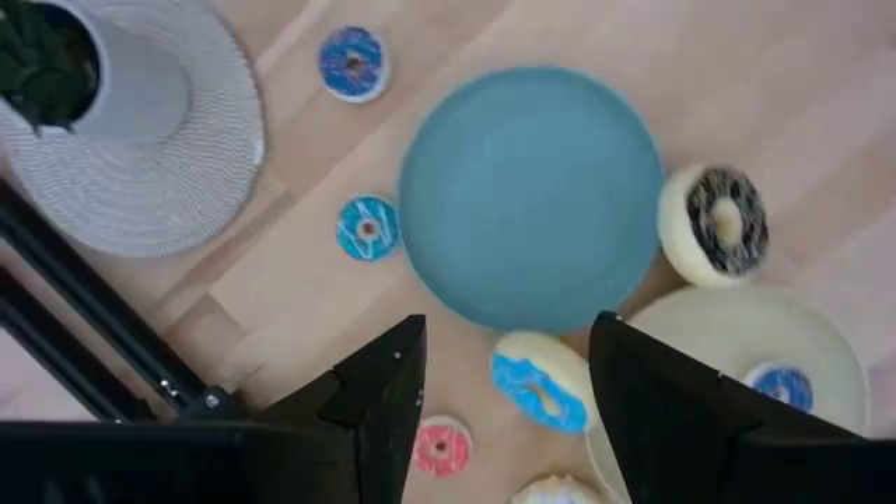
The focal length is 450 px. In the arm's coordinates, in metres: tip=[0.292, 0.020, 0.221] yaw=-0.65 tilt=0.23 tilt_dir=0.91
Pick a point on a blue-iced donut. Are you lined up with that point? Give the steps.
Blue-iced donut: at (541, 388)
Where the gripper would land: (466, 247)
Offset right in the image: about 0.050 m
Offset up in the image: about -0.090 m
Image right, in the arm's axes = (cos(yaw), sin(yaw)) = (cos(-0.65), sin(-0.65)) = (0.796, -0.605)
Image up, in the arm's axes = (-sin(yaw), cos(yaw)) = (0.605, 0.796)
Move = offset right * image right + offset up * image up = 0.050 * (0.796, -0.605) + (-0.090) * (0.605, 0.796) = (-0.015, -0.102) m
Goal = tip + move = (0.292, 0.020) + (-0.015, -0.102) = (0.277, -0.082) m
Length of the move = sqrt((-0.015)^2 + (-0.102)^2) = 0.103 m
Lined up (within 0.02 m)? 0.103 >= 0.02, so no
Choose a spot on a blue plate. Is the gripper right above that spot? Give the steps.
Blue plate: at (532, 196)
Where the gripper would land: (466, 247)
Offset right in the image: about 0.049 m
Offset up in the image: about 0.037 m
Image right, in the arm's axes = (cos(yaw), sin(yaw)) = (cos(-0.65), sin(-0.65)) = (0.796, -0.605)
Image up, in the arm's axes = (-sin(yaw), cos(yaw)) = (0.605, 0.796)
Move = offset right * image right + offset up * image up = 0.049 * (0.796, -0.605) + 0.037 * (0.605, 0.796) = (0.061, 0.000) m
Goal = tip + move = (0.292, 0.020) + (0.061, 0.000) = (0.353, 0.020) m
Length of the move = sqrt(0.061^2 + 0.000^2) = 0.061 m
Lined up (within 0.02 m)? 0.061 >= 0.02, so no
